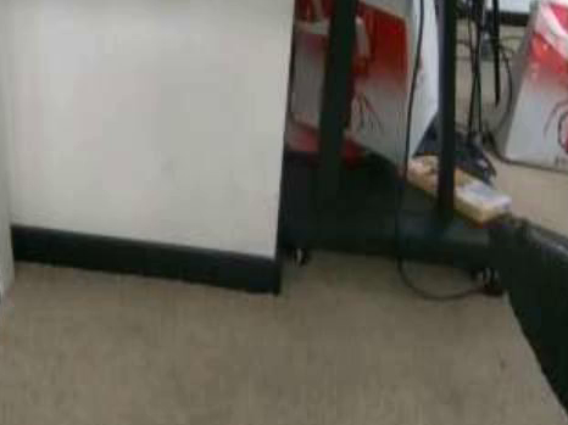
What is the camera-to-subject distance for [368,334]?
94.9 cm

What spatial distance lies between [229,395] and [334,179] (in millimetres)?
385

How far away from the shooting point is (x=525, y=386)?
3.005 feet

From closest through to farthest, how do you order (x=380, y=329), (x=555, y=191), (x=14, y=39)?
(x=14, y=39), (x=380, y=329), (x=555, y=191)

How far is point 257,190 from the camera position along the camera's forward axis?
0.94 metres

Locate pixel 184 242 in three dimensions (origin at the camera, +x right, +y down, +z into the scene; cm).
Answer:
(-16.2, 3.9, 96.7)

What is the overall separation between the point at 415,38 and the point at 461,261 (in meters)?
0.29

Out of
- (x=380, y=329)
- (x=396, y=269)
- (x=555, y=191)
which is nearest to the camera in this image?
(x=380, y=329)

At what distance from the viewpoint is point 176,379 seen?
0.81 meters

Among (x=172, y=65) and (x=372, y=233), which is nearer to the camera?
(x=172, y=65)

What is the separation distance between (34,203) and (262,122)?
38.6cm

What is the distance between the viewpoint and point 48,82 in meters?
0.86

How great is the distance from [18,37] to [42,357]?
357 mm

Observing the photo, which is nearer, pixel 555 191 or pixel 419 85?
pixel 419 85

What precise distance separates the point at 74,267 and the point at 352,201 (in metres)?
0.50

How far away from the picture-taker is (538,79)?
1.53 m

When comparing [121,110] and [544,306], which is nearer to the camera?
[544,306]

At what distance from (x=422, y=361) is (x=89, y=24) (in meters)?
0.61

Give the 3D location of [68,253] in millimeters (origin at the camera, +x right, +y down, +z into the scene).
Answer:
(-357, 53, 958)

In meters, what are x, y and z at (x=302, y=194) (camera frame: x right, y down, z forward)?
(0.032, -0.023, 1.097)

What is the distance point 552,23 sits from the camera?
1.50 metres

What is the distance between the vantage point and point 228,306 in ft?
3.11

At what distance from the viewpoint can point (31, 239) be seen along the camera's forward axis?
944 millimetres
